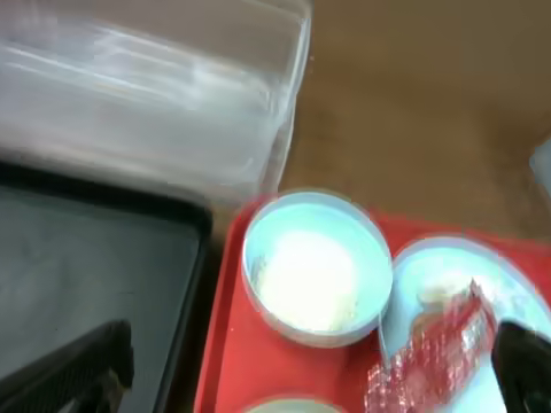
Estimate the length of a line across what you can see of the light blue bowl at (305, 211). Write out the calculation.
Real span ≈ 12.2 cm
Edges: (317, 193), (317, 347)
Apparent span = 347 - 193 = 154 px
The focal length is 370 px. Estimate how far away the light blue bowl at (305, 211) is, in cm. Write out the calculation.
Depth = focal length × real span / apparent span = 370 × 12.2 / 154 = 29.3 cm
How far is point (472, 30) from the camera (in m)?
0.541
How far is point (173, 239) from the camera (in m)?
0.309
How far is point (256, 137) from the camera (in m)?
0.389
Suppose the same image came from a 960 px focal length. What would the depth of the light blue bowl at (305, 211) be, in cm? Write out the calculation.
Depth = focal length × real span / apparent span = 960 × 12.2 / 154 = 76.1 cm
